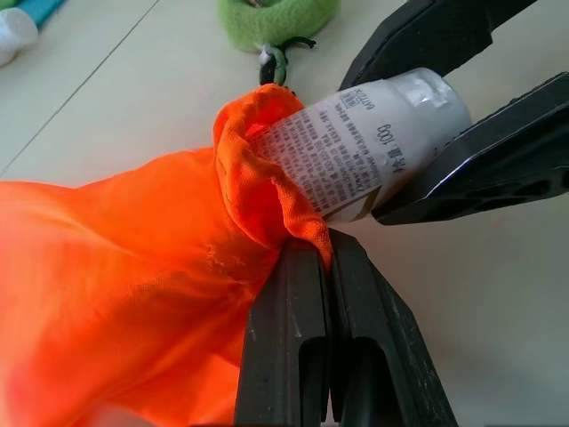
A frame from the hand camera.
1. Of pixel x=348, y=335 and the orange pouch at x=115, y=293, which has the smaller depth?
Pixel x=348, y=335
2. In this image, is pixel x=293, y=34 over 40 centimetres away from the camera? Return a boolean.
False
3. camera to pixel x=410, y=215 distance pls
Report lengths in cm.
9.6 centimetres
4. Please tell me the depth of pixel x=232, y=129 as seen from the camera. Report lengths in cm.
9.1 centimetres
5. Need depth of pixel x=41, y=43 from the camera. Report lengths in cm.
30.1 centimetres
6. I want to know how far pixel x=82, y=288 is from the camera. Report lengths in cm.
10.5 centimetres
